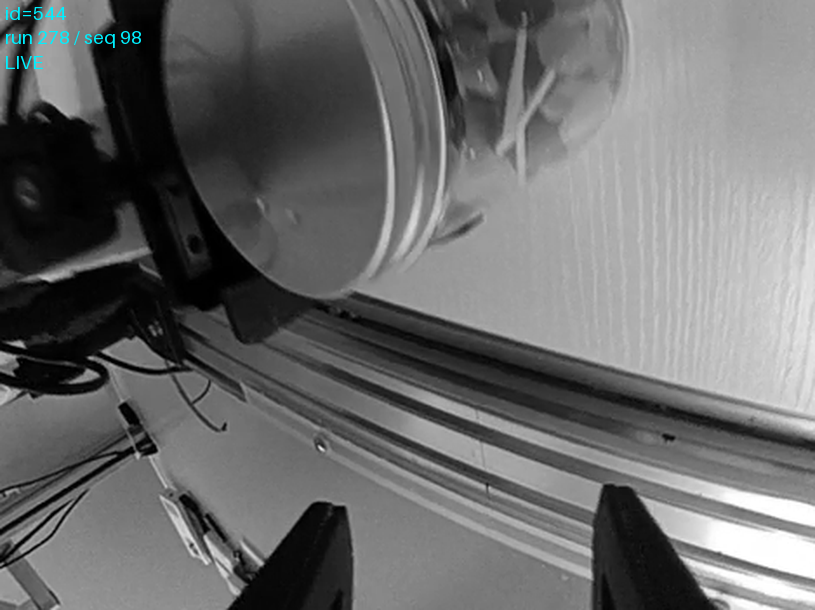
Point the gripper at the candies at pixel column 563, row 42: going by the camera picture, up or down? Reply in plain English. I'd say up.
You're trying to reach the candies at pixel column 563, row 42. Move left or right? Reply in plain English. The candies at pixel column 563, row 42? right.
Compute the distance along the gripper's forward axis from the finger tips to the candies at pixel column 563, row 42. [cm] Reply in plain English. About 9.3 cm.
